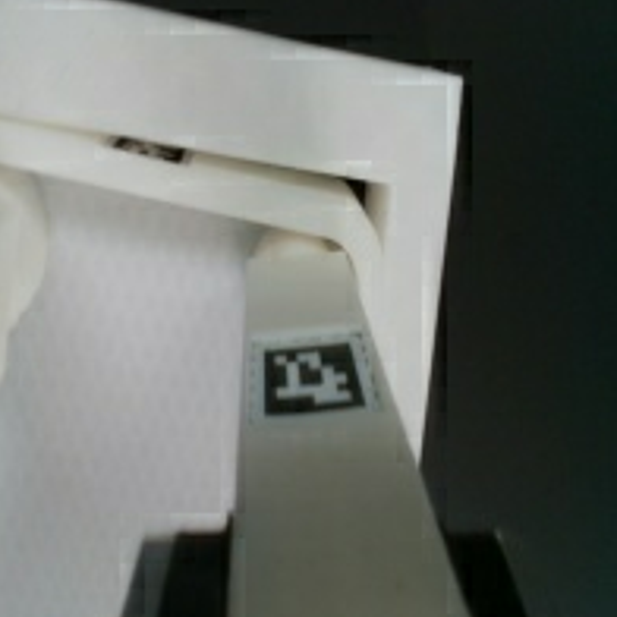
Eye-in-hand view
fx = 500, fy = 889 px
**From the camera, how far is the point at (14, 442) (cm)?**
I'd estimate 18.6 cm.

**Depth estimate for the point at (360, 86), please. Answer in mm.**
Its depth is about 153 mm.

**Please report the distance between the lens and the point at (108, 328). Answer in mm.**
It's about 183 mm away.

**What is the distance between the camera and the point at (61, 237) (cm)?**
Roughly 17.5 cm.

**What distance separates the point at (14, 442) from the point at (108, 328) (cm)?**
Somewhere around 4.4 cm.

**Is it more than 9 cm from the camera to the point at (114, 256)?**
yes

